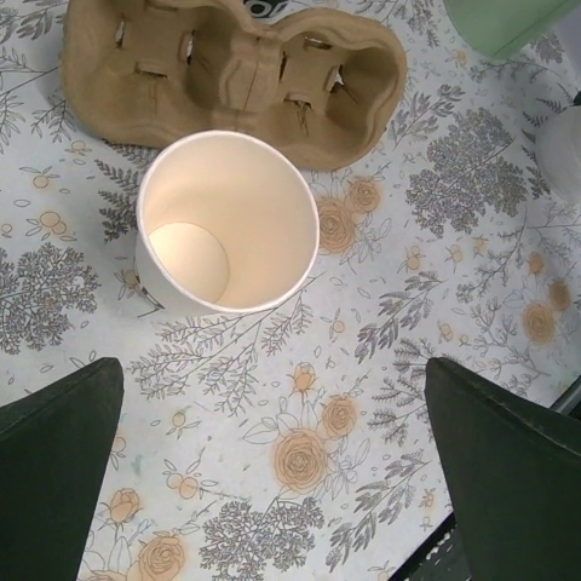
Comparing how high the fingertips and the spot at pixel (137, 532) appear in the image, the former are higher.
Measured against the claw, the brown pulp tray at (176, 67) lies left.
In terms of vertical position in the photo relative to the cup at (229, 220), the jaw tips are further down.
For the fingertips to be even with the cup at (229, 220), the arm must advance 16.3 cm.
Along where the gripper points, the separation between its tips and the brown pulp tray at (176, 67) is 25.9 cm.
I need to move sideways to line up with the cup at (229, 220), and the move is 3.2 cm to the left.
